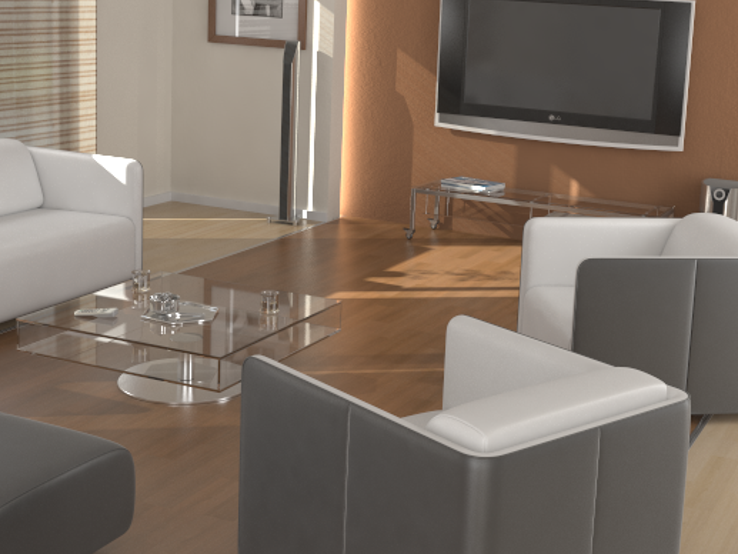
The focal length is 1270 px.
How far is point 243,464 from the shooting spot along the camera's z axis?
3402 millimetres

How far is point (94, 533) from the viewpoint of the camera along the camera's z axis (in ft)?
11.6

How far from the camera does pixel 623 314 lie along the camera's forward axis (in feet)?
15.2

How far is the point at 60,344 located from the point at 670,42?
4.04m

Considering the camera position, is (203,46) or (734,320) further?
(203,46)

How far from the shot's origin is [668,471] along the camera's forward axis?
3.08m

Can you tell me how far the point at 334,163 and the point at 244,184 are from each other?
0.67 metres

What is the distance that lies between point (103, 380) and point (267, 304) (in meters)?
0.72

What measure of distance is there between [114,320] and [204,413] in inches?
19.5

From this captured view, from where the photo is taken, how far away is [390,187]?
27.3ft

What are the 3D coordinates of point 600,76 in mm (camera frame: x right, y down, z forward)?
(1381, -1197, 7443)

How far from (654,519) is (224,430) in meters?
1.96

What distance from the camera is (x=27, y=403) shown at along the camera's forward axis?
4.84m

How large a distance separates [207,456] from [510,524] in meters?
1.84

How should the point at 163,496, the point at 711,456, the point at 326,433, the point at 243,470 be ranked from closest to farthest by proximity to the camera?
the point at 326,433 → the point at 243,470 → the point at 163,496 → the point at 711,456

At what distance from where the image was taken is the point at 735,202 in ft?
23.0

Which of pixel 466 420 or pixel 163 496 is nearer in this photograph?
pixel 466 420

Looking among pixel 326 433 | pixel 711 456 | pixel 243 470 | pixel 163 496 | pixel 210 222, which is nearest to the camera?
pixel 326 433

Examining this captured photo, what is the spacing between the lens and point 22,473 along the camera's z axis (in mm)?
3343

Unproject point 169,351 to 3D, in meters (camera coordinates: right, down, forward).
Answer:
(-0.76, 0.28, 4.90)

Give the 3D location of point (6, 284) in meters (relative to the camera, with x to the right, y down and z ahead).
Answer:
(-1.56, 0.03, 5.58)

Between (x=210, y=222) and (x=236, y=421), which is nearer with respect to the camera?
(x=236, y=421)

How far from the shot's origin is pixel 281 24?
26.8ft
